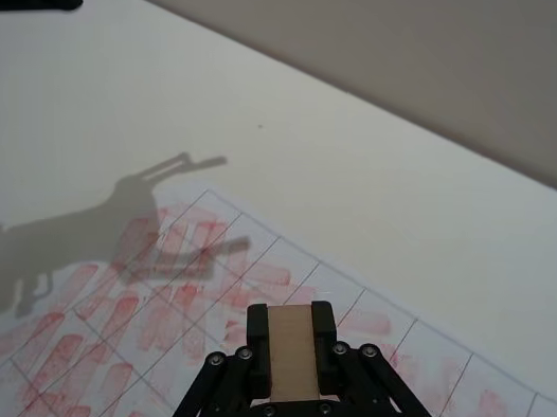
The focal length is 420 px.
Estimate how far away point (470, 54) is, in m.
0.273
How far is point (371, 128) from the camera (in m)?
0.333
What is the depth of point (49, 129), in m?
0.371
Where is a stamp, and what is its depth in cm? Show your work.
Pixel: (290, 351)
Endpoints: (269, 354), (314, 351)
Size in pixels = sqrt((314 - 269)**2 + (354 - 351)**2) = 45 px
Actual size ~ 1.6 cm
Depth = focal length * actual size / size in pixels = 420 * 1.6 / 45 = 14.9 cm
